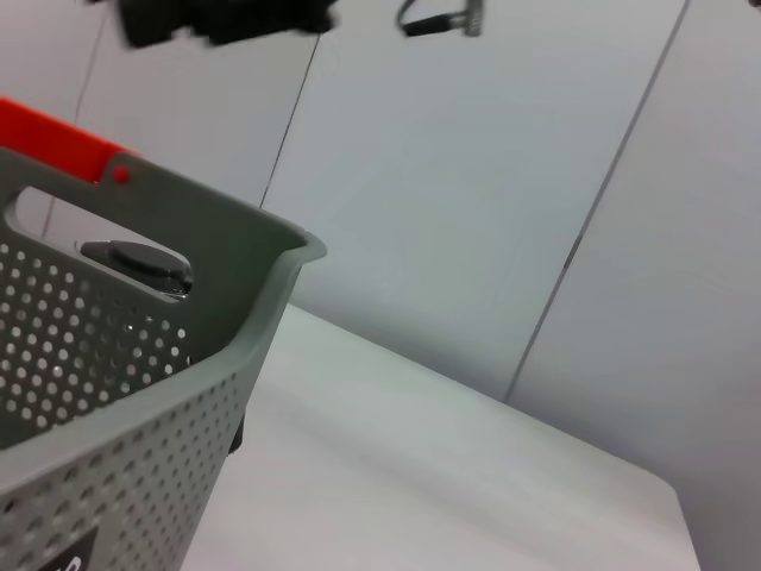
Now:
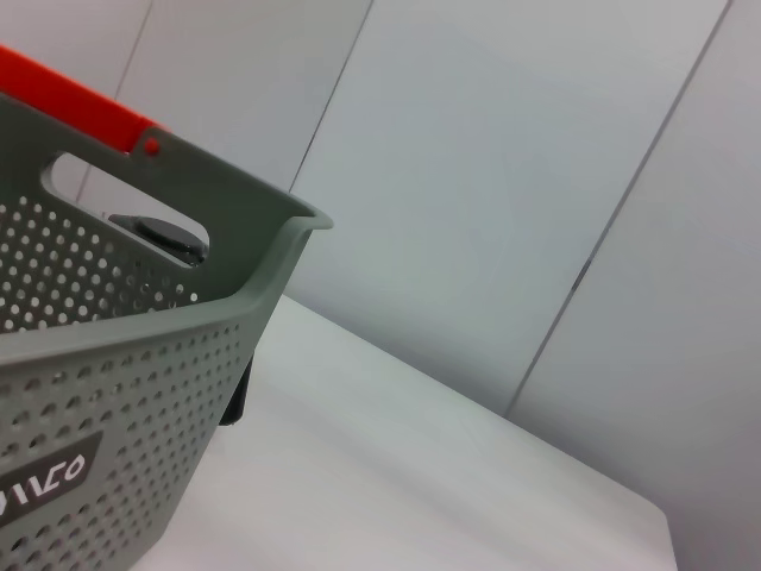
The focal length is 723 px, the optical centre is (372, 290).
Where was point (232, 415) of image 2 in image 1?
[234, 445]
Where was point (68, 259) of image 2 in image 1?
[42, 301]
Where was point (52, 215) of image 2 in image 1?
[21, 255]
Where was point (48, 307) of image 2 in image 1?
[25, 353]
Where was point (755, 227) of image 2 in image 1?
[746, 192]
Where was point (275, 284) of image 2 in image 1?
[270, 328]
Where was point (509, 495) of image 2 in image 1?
[520, 490]
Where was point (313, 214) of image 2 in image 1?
[305, 241]
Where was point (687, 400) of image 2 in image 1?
[688, 371]
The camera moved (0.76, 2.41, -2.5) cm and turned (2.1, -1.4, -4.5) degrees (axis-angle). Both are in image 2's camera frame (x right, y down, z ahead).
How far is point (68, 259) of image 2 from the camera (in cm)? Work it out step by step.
In image 1: (42, 301)
Lens distortion: small
Corrected for the turn = (42, 301) rotated by (-2.1, 1.4, 4.5) degrees = (62, 302)
Shift in y = 302 - 259 = 43 px
Pixels from centre = 302 - 290 = 12 px
Depth = (focal length * move down - pixels from centre * move ahead) / shift = (723 * 2.41 - 12 * (-2.5)) / 43 = (1742.43 - (-30)) / 43 = 1772.43 / 43 = 41.2 cm
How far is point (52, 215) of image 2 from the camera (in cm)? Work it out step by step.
In image 1: (21, 255)
Lens distortion: small
Corrected for the turn = (21, 255) rotated by (-2.1, 1.4, 4.5) degrees = (46, 255)
Shift in y = 255 - 215 = 40 px
Pixels from centre = 255 - 290 = -35 px
Depth = (focal length * move down - pixels from centre * move ahead) / shift = (723 * 2.41 - (-35) * (-2.5)) / 40 = (1742.43 - 87.5) / 40 = 1654.93 / 40 = 41.4 cm
